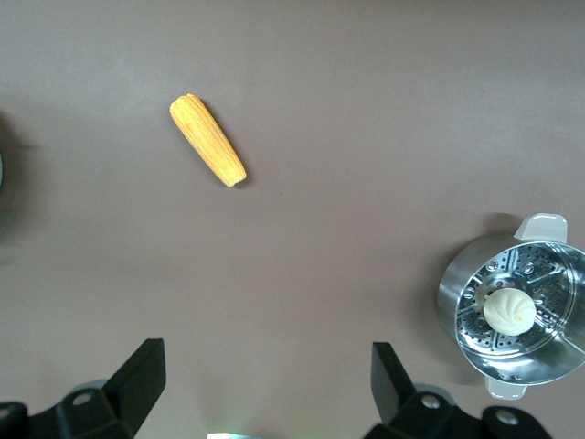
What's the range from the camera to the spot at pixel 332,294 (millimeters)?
The depth is 621 millimeters.

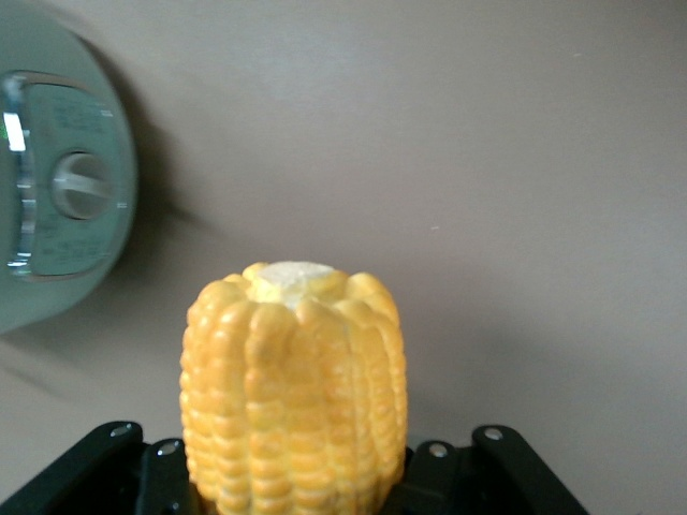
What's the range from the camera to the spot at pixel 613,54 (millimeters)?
The depth is 271 millimeters.

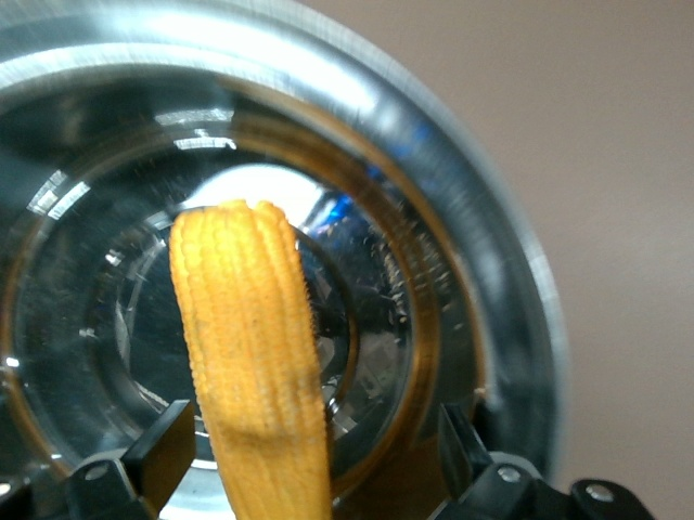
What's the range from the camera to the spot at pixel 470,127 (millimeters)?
The depth is 246 millimeters.

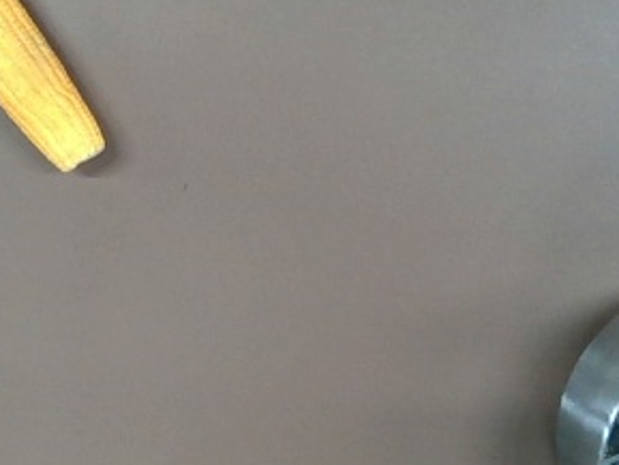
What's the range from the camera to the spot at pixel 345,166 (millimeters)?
The depth is 588 millimeters.

